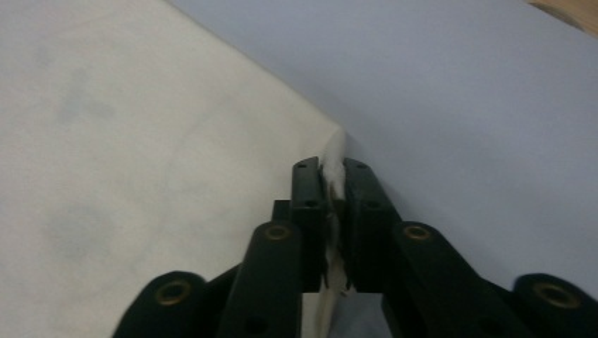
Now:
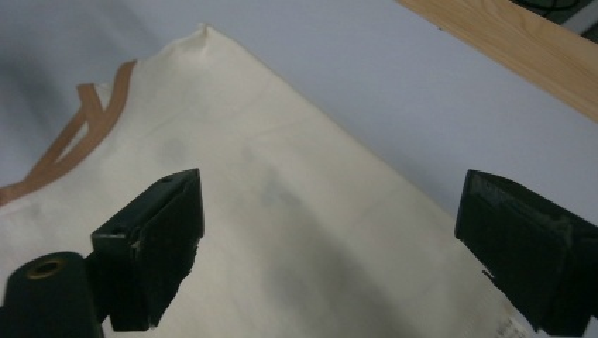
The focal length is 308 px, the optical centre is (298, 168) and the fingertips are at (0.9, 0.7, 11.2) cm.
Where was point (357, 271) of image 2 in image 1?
[188, 193]
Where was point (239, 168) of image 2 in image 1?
[25, 75]
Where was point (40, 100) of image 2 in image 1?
out of view
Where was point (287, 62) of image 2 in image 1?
out of view
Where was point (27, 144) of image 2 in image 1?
out of view
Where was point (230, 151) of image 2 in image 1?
[15, 54]
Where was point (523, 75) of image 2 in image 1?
out of view
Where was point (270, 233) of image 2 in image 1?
[64, 157]
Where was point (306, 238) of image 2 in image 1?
[118, 160]
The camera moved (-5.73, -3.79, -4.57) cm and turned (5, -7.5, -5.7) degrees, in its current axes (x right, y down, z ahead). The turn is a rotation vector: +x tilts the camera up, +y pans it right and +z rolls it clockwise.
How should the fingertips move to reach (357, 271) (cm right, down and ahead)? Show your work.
Match in image 1: (188, 193)
Lens distortion: small
With the camera's turn undone = (188, 193) rotated by (-5, 7.5, 5.7) degrees = (228, 210)
Shift in x = 228 − 357 = -129 px
Pixels from centre = 228 − 298 = -70 px
Depth = (focal length × move right − pixels from centre × move ahead) / shift = (308 × (-5.73) − (-70) × (-4.57)) / (-129) = (-1764.84 − 319.9) / (-129) = -2084.74 / (-129) = 16.2 cm
Right of the camera = (x − centre x) × depth / focal length = (357 − 298) × 16.2 / 308 = 3.1 cm
Down from the camera = (y − centre y) × depth / focal length = (271 − 168) × 16.2 / 308 = 5.4 cm
From the fingertips = (right, down, depth) − fingertips = (3.1, 5.4, 16.2) − (0.9, 0.7, 11.2) = (2.2, 4.7, 5.0) cm
Between the fingers? no
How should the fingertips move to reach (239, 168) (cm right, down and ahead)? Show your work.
Match in image 1: (25, 75)
Lens distortion: small
With the camera's turn undone = (25, 75) rotated by (-5, 7.5, 5.7) degrees = (103, 89)
Shift in x = 103 − 239 = -136 px
Pixels from centre = 103 − 298 = -195 px
Depth = (focal length × move right − pixels from centre × move ahead) / shift = (308 × (-5.73) − (-195) × (-4.57)) / (-136) = (-1764.84 − 891.15) / (-136) = -2655.99 / (-136) = 19.5 cm
Right of the camera = (x − centre x) × depth / focal length = (239 − 298) × 19.5 / 308 = -3.7 cm
Down from the camera = (y − centre y) × depth / focal length = (168 − 168) × 19.5 / 308 = 0.0 cm
From the fingertips = (right, down, depth) − fingertips = (-3.7, 0.0, 19.5) − (0.9, 0.7, 11.2) = (-4.6, -0.7, 8.3) cm
Between the fingers? no
